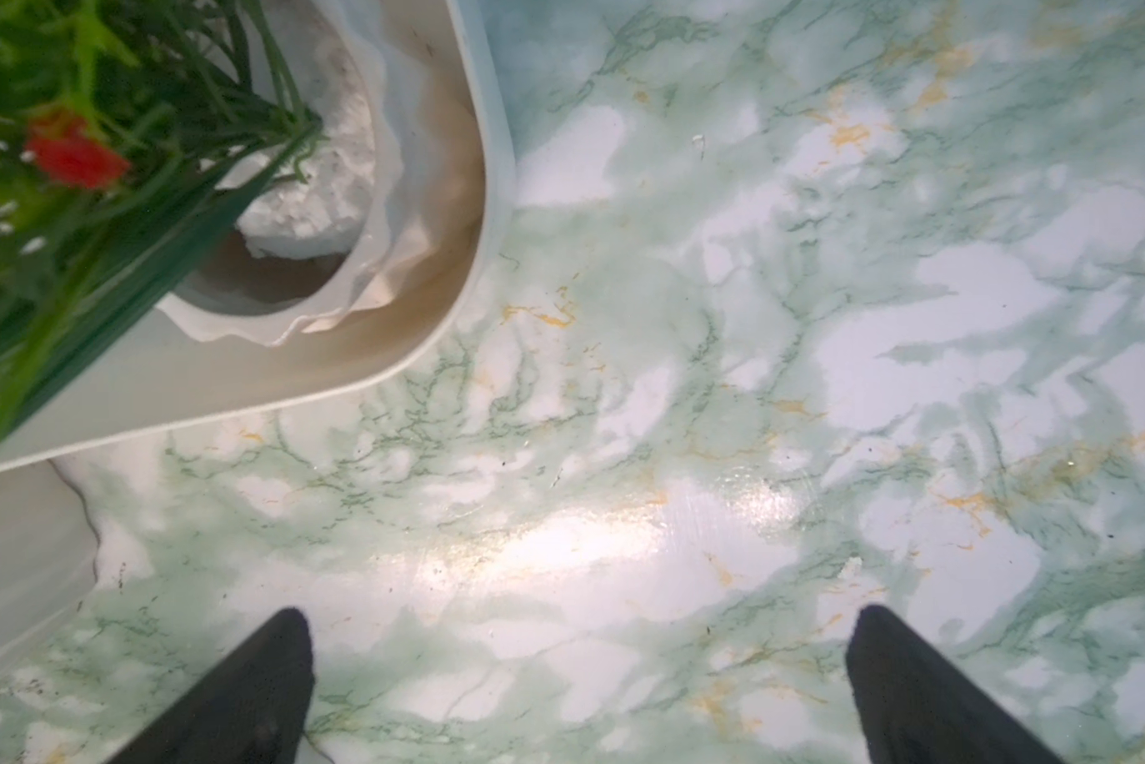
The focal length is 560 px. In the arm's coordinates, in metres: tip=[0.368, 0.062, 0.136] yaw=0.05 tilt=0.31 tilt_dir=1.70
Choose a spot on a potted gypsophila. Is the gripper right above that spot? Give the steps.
Potted gypsophila: at (21, 108)
Spot straight below the gripper: (577, 407)
Gap right in the picture ≈ -0.068 m
Gap up in the picture ≈ 0.079 m
Picture right, in the arm's axes = (cos(yaw), sin(yaw)) = (cos(0.05), sin(0.05)) = (0.999, 0.050)
Picture up, in the arm's axes = (-sin(yaw), cos(yaw)) = (-0.050, 0.999)
Move = gap right × picture right + gap up × picture up = -0.068 × (0.999, 0.050) + 0.079 × (-0.050, 0.999) = (-0.072, 0.076) m
Target = tip + move = (0.368, 0.062) + (-0.072, 0.076) = (0.296, 0.138) m
Distance to move = √((-0.072)² + 0.076²) = 0.105 m
Lined up (within 0.02 m)? 0.105 ≥ 0.02, so no
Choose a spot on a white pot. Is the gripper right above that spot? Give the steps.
White pot: at (27, 566)
Spot straight below the gripper: (577, 407)
Gap right in the picture ≈ -0.208 m
Gap up in the picture ≈ -0.055 m
Picture right, in the arm's axes = (cos(yaw), sin(yaw)) = (cos(0.05), sin(0.05)) = (0.999, 0.050)
Picture up, in the arm's axes = (-sin(yaw), cos(yaw)) = (-0.050, 0.999)
Move = gap right × picture right + gap up × picture up = -0.208 × (0.999, 0.050) + (-0.055) × (-0.050, 0.999) = (-0.205, -0.065) m
Target = tip + move = (0.368, 0.062) + (-0.205, -0.065) = (0.163, -0.003) m
Distance to move = √((-0.205)² + (-0.065)²) = 0.215 m
Lined up (within 0.02 m)? 0.215 ≥ 0.02, so no
